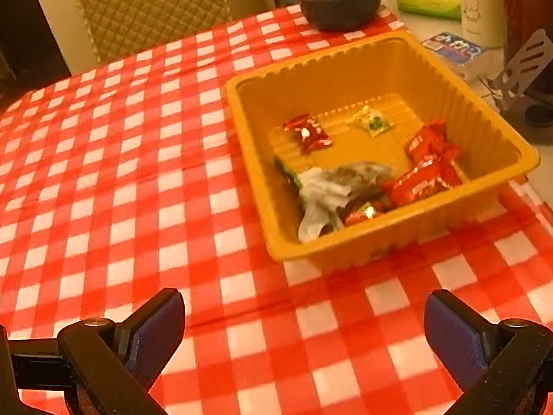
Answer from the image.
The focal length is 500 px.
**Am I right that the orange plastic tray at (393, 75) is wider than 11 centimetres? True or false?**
True

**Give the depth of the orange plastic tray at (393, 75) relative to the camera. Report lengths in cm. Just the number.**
56.0

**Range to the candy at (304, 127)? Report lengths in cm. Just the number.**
53.4

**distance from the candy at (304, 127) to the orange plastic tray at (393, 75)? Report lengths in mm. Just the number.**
122

